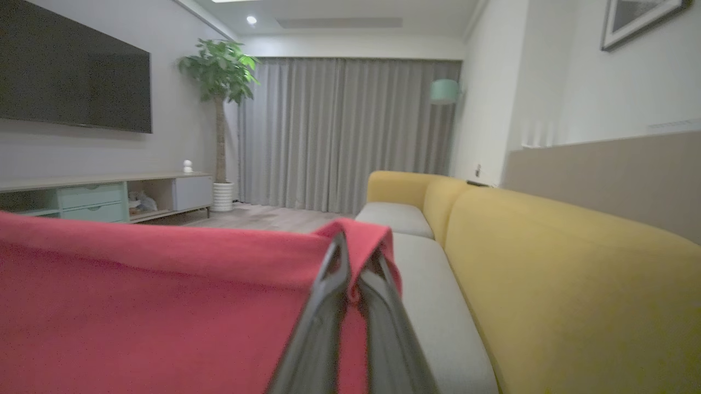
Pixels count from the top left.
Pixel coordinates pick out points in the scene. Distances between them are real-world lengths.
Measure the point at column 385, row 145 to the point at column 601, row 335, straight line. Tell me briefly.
Roughly 3.35 meters in a straight line.
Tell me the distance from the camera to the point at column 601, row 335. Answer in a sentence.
I'd say 0.44 meters.
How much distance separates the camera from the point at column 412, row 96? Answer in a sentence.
The camera is 3.41 meters from the point at column 412, row 96.
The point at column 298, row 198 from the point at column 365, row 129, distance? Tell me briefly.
Around 1.35 meters, point to point.
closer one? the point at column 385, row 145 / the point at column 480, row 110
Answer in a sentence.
The point at column 480, row 110 is closest.
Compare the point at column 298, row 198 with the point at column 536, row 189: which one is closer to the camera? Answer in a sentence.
It looks like the point at column 536, row 189 is nearer.
